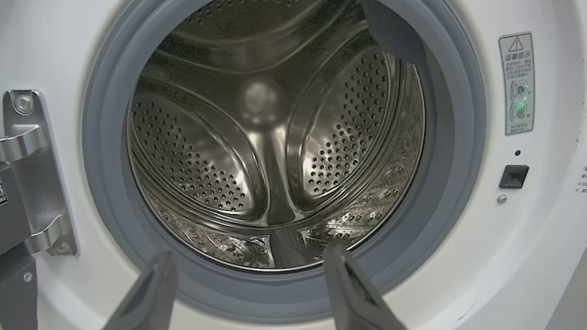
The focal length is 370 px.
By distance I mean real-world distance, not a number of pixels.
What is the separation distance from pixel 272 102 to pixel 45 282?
432mm

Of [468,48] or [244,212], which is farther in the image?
[244,212]

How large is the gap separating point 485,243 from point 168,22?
351 mm

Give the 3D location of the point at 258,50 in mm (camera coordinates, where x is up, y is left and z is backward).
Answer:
(181, 56, -595)

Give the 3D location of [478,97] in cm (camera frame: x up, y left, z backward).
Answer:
(5.4, -15.0, -31.8)

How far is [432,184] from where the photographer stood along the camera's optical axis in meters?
0.373

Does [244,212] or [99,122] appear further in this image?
[244,212]

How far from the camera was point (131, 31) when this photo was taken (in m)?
0.257

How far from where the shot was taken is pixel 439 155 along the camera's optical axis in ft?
1.189

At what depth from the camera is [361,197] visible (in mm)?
683

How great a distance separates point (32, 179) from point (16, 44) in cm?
10.1

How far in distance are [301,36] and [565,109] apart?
0.375 metres

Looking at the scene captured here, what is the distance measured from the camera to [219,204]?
2.226ft

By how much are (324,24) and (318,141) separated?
0.635ft

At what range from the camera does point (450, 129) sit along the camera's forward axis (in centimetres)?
33.5

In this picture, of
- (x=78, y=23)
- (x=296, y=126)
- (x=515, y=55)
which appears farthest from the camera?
(x=296, y=126)

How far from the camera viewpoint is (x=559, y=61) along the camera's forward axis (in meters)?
0.314

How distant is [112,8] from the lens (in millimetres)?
251

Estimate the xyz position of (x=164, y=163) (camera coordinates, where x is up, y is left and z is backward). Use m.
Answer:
(0.002, 0.234, -0.653)

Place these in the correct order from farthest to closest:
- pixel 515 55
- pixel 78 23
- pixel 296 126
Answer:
pixel 296 126
pixel 515 55
pixel 78 23

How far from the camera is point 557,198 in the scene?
0.348m

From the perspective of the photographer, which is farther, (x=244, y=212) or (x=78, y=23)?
(x=244, y=212)

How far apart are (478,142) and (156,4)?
0.923 feet
